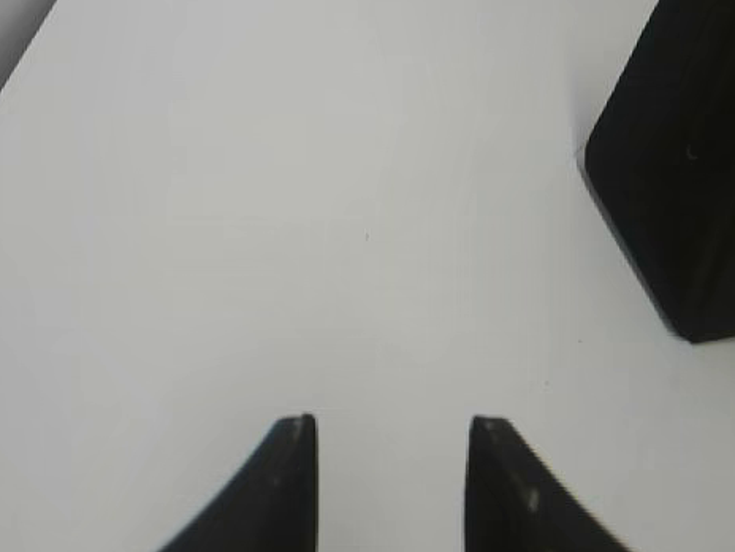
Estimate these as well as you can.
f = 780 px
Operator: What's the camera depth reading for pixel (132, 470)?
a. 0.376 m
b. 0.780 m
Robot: a. 0.376 m
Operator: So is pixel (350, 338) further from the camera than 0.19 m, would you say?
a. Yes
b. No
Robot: a. Yes
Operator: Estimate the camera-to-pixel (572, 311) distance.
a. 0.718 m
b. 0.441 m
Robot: b. 0.441 m
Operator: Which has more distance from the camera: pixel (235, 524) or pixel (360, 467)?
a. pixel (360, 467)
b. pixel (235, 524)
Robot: a. pixel (360, 467)
